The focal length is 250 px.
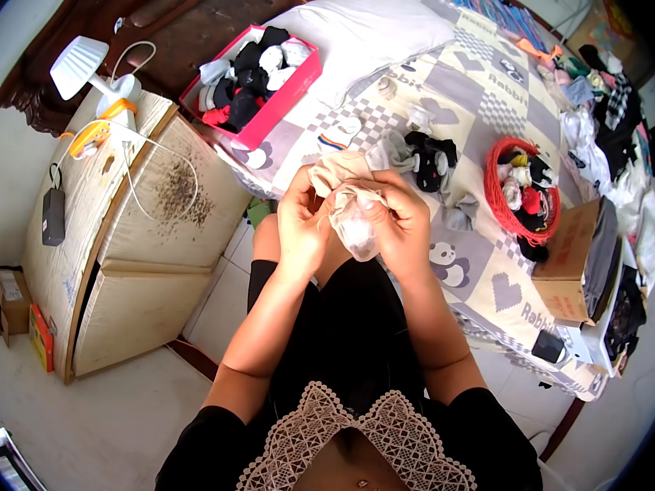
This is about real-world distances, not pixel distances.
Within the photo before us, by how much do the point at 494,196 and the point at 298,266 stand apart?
50.4 cm

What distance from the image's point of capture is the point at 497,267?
1.791ft

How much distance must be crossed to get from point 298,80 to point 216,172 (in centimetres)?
33.5

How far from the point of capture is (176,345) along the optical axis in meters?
0.90

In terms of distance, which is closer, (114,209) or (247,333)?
(247,333)

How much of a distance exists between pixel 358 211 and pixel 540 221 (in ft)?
1.82

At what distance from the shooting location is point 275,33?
1.495ft

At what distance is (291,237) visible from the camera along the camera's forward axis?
0.26 metres

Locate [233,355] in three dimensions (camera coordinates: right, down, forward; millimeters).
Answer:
(-135, 161, 325)

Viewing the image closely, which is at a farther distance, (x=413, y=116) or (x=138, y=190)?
(x=413, y=116)

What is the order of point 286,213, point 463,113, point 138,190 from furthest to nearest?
point 463,113, point 138,190, point 286,213

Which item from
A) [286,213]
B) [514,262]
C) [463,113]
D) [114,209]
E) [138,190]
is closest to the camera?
[286,213]

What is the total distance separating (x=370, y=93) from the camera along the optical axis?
1.990 ft

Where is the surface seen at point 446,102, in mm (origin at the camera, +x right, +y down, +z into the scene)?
(368, -429, 617)

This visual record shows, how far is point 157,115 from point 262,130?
0.27 meters

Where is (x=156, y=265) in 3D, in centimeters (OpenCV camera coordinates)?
(-46.4, 5.6, 57.5)

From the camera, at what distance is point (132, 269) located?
0.47 m

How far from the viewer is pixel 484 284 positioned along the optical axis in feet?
1.79

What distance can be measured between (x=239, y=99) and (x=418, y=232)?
17.97 inches

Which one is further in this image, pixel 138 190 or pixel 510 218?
pixel 510 218

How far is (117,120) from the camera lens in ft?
1.01

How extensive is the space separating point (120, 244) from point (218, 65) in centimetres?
46.7

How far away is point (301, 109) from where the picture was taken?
0.58 metres
